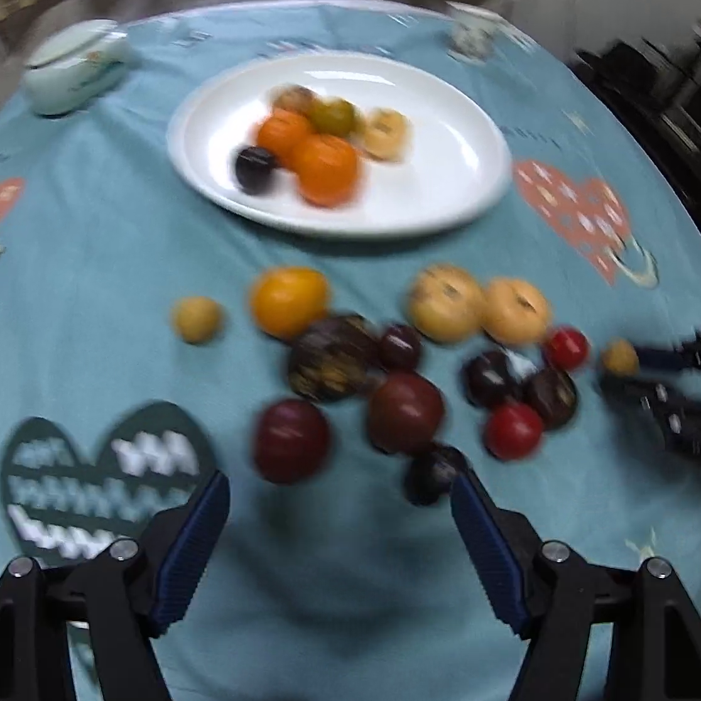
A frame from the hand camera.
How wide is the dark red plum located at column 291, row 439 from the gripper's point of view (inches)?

It measures about 1.3 inches.

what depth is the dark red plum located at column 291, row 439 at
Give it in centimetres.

Depth: 16.1 centimetres.

